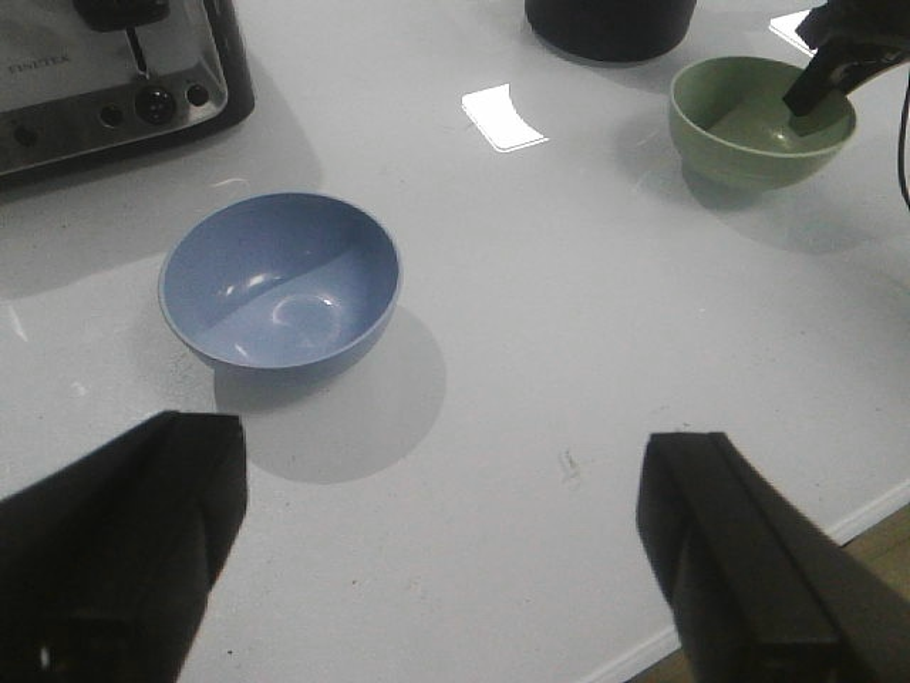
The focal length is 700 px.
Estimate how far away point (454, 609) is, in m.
0.342
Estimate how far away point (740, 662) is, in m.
0.073
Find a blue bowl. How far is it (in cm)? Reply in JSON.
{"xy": [282, 283], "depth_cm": 45.4}
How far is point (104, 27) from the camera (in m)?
0.441
